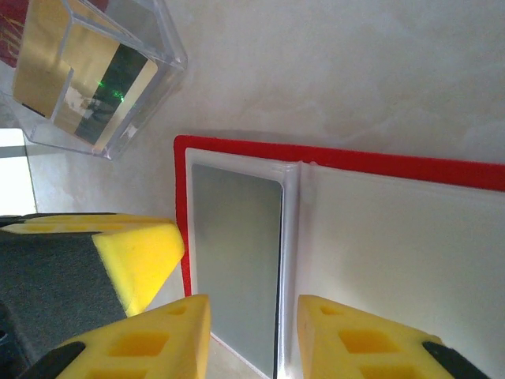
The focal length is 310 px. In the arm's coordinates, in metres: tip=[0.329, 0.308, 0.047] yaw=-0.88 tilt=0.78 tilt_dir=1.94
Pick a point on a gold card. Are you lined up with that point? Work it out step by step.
Gold card: at (43, 71)
Going straight down, the gripper lands at: (306, 277)
Gap right in the picture ≈ -0.138 m
Gap up in the picture ≈ 0.081 m
Picture right, in the arm's axes = (cos(yaw), sin(yaw)) = (cos(-0.88), sin(-0.88)) = (0.637, -0.771)
Picture up, in the arm's axes = (-sin(yaw), cos(yaw)) = (0.771, 0.637)
Move = gap right * picture right + gap up * picture up = -0.138 * (0.637, -0.771) + 0.081 * (0.771, 0.637) = (-0.025, 0.158) m
Goal = tip + move = (0.329, 0.308) + (-0.025, 0.158) = (0.304, 0.466) m
Distance to move = sqrt((-0.025)^2 + 0.158^2) = 0.160 m
Lined up (within 0.02 m)? 0.160 >= 0.02, so no
